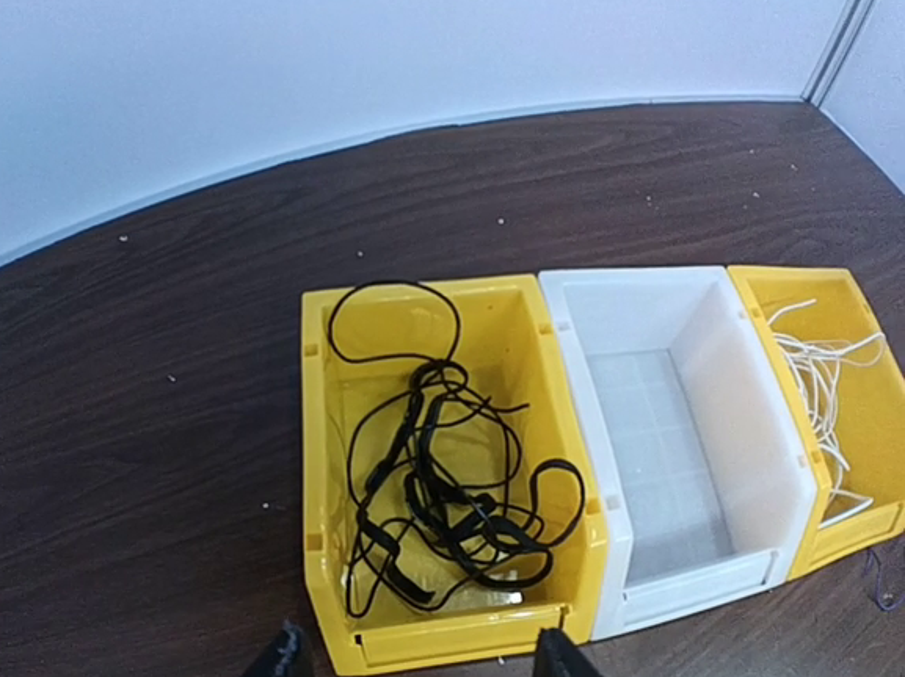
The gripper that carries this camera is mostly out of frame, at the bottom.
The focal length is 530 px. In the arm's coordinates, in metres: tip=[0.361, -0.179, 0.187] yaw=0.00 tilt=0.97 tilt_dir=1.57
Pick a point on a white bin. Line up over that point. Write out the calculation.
White bin: at (708, 489)
Going straight down, the gripper lands at: (420, 663)
Offset right in the picture ≈ 0.176 m
Offset up in the picture ≈ 0.090 m
Picture right, in the arm's axes = (cos(yaw), sin(yaw)) = (cos(0.00), sin(0.00)) = (1.000, 0.000)
Picture up, in the arm's axes = (-sin(yaw), cos(yaw)) = (0.000, 1.000)
Move = offset right · picture right + offset up · picture up = 0.176 · (1.000, 0.000) + 0.090 · (0.000, 1.000) = (0.176, 0.090) m
Target = tip + move = (0.361, -0.179) + (0.176, 0.090) = (0.537, -0.089) m
Distance to move = √(0.176² + 0.090²) = 0.198 m
Already lined up (within 0.02 m)? 0.198 ≥ 0.02, so no
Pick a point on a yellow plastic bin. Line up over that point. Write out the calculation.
Yellow plastic bin: at (508, 350)
Going straight down, the gripper lands at: (420, 663)
Offset right in the picture ≈ 0.047 m
Offset up in the picture ≈ 0.159 m
Picture right, in the arm's axes = (cos(yaw), sin(yaw)) = (cos(0.00), sin(0.00)) = (1.000, 0.000)
Picture up, in the arm's axes = (-sin(yaw), cos(yaw)) = (0.000, 1.000)
Move = offset right · picture right + offset up · picture up = 0.047 · (1.000, 0.000) + 0.159 · (0.000, 1.000) = (0.047, 0.159) m
Target = tip + move = (0.361, -0.179) + (0.047, 0.159) = (0.408, -0.020) m
Distance to move = √(0.047² + 0.159²) = 0.166 m
Already lined up (within 0.02 m)? 0.166 ≥ 0.02, so no
